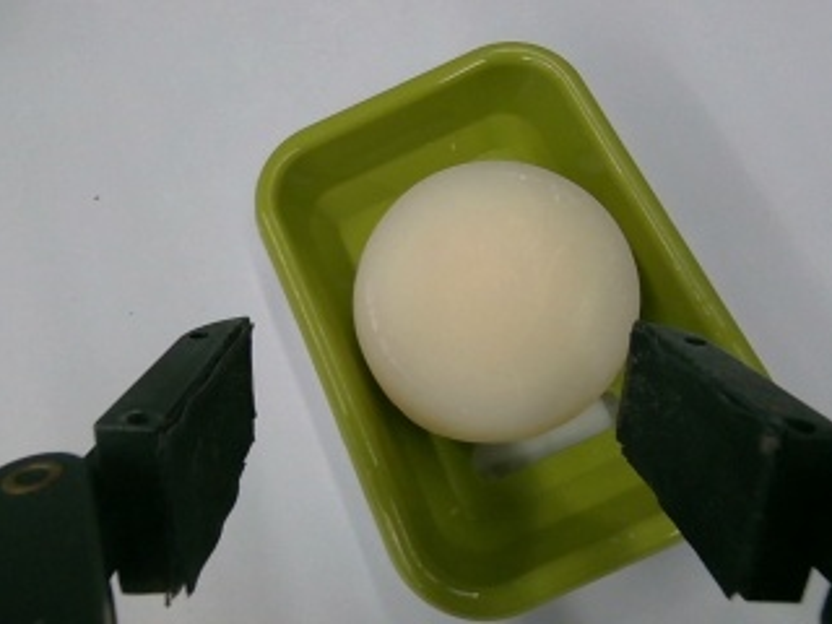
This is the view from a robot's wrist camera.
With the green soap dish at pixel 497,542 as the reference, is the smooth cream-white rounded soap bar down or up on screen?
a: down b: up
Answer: b
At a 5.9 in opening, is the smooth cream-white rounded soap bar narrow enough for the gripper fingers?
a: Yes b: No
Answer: a
